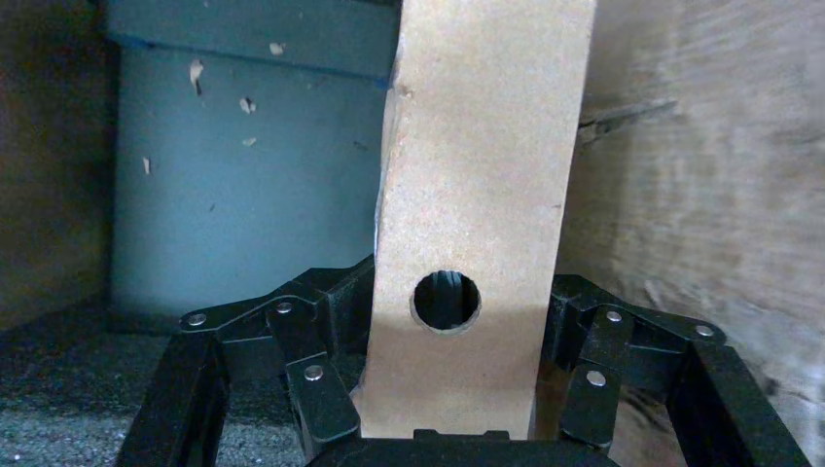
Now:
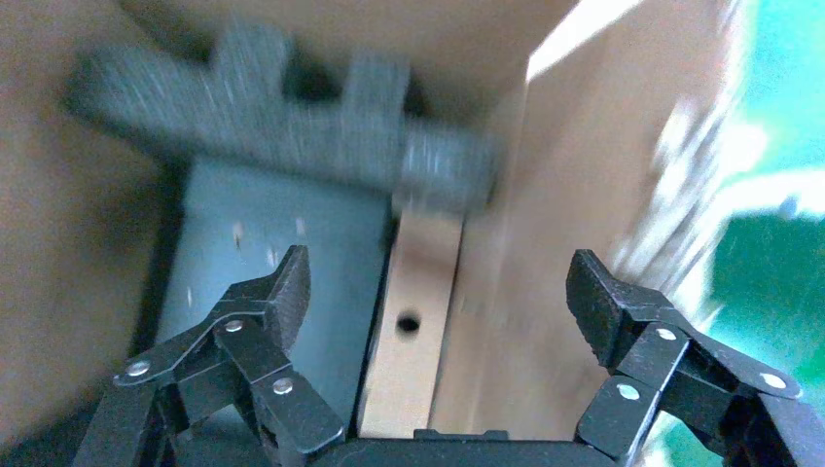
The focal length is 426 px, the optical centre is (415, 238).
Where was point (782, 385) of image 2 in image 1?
on the gripper
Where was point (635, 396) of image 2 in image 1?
on the gripper
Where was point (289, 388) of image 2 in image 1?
on the gripper
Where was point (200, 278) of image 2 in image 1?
[140, 128]
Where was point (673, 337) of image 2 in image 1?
on the gripper
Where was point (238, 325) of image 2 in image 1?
on the gripper
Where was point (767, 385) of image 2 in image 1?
on the gripper
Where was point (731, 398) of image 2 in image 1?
on the gripper
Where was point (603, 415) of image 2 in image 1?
on the gripper
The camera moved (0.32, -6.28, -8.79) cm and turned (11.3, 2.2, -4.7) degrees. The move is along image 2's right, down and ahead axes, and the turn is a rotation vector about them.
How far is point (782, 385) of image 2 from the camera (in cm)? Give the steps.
Same point in image 1: it moves with the camera, so can't triangulate
Depth ≈ 8.7 cm
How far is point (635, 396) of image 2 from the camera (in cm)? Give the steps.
Same point in image 1: it moves with the camera, so can't triangulate
Depth ≈ 8.1 cm
